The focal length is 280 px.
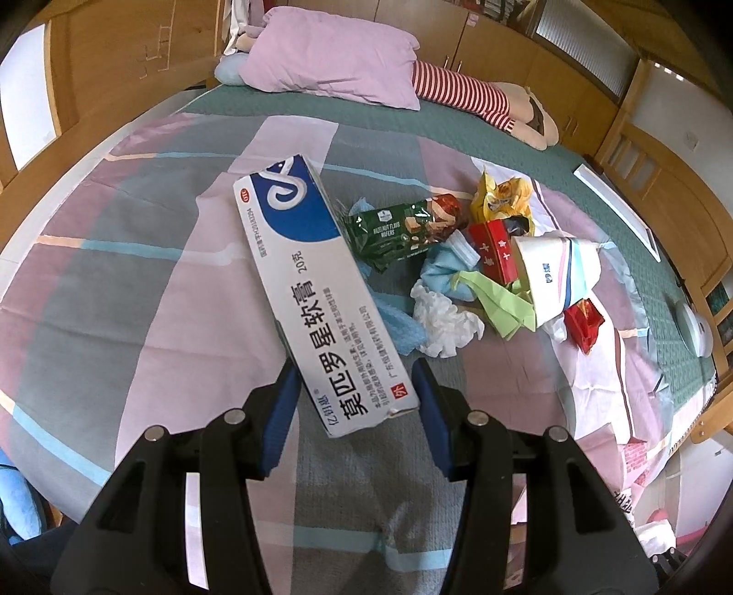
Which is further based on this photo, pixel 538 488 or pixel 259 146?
pixel 259 146

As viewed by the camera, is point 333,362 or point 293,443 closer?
point 333,362

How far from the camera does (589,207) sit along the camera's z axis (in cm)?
56.7

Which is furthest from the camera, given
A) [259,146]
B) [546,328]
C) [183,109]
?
[183,109]

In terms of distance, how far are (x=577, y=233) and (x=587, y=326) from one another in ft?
1.043

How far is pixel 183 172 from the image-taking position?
30.4 cm

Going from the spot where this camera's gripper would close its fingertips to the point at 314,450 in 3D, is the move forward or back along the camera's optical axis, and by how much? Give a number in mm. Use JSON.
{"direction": "forward", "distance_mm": 28}

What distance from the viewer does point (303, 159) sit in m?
0.131

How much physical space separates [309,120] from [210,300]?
414 mm

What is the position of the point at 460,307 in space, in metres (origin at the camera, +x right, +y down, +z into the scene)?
(0.098, 0.013, 0.251)

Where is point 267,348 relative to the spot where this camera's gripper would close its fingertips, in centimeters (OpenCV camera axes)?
(-6.3, 0.4, 6.3)

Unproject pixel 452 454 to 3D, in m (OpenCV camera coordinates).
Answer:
(0.026, 0.044, 0.065)

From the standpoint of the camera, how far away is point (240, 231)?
24.9 centimetres

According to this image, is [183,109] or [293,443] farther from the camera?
[183,109]

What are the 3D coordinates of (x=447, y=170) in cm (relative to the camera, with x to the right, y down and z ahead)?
(15.5, -20.7, 42.2)

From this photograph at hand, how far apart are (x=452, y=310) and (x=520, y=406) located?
0.352 feet

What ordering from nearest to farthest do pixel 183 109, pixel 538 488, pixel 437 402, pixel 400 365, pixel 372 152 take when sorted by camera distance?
pixel 538 488 → pixel 437 402 → pixel 400 365 → pixel 372 152 → pixel 183 109

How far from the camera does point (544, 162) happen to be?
0.680 m

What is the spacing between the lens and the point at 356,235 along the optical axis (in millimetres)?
211

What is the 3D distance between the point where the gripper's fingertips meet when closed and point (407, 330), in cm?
8.1

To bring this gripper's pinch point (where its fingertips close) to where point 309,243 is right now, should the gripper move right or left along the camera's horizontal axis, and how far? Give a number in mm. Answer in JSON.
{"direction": "left", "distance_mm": 20}

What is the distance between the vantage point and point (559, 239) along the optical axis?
8.47 inches

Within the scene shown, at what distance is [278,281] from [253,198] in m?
0.046

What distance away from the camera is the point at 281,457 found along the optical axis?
152 mm

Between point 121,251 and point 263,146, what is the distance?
0.257 m

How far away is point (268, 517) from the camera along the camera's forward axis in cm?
12.6

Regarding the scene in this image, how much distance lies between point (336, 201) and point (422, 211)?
10.7 centimetres
